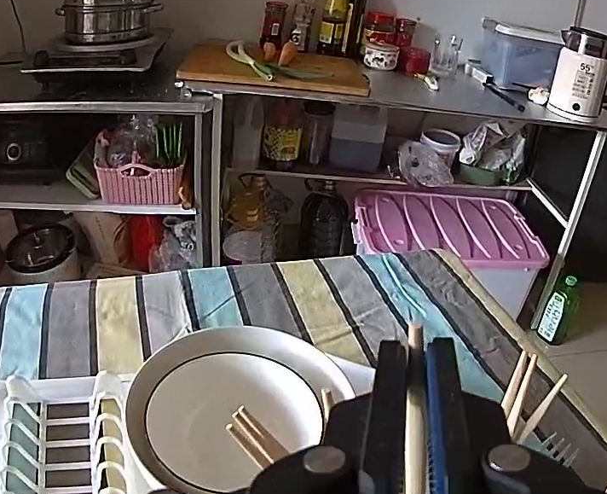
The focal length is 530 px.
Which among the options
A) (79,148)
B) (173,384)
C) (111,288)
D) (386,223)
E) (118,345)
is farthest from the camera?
(386,223)

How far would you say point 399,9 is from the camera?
144.3 centimetres

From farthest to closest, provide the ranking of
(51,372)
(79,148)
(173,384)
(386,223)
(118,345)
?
1. (386,223)
2. (79,148)
3. (118,345)
4. (51,372)
5. (173,384)

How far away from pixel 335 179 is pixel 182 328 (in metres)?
1.117

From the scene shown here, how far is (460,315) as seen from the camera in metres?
0.548

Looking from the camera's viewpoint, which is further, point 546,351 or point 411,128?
point 411,128

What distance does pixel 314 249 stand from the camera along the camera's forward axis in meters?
1.699

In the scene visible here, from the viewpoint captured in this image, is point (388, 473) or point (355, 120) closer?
point (388, 473)

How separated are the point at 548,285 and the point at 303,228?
803 mm

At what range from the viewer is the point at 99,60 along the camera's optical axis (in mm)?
1077

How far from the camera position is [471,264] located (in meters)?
1.338

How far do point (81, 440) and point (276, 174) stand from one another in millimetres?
1225

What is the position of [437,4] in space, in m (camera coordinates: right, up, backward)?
(0.385, 0.738, -1.437)

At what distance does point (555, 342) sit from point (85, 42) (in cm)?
161.0

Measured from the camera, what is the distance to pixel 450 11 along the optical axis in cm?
144.7

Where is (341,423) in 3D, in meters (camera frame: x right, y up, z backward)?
(0.006, -0.033, -0.094)

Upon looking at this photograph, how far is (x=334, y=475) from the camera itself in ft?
0.256

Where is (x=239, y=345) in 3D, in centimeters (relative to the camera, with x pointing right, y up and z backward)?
(-4.8, -7.2, -38.1)

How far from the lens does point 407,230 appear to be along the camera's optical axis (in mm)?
1439

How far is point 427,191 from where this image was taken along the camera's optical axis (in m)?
1.628

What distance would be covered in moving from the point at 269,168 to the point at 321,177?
15.7 cm

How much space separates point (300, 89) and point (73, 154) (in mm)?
632

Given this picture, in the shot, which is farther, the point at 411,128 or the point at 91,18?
the point at 411,128
